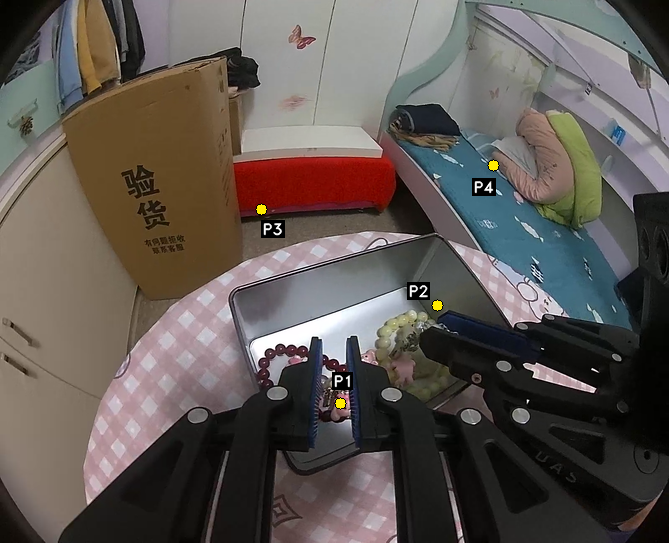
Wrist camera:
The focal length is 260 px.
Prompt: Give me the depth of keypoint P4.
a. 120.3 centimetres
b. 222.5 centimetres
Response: a.

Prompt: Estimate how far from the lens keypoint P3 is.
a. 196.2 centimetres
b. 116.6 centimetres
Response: b.

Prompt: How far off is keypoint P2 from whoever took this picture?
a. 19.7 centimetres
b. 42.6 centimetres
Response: a.

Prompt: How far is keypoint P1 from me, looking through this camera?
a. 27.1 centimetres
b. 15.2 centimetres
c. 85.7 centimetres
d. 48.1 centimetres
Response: b.

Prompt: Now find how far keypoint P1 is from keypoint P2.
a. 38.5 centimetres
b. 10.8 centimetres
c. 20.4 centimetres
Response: b.

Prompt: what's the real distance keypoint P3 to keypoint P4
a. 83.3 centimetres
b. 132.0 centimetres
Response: b.

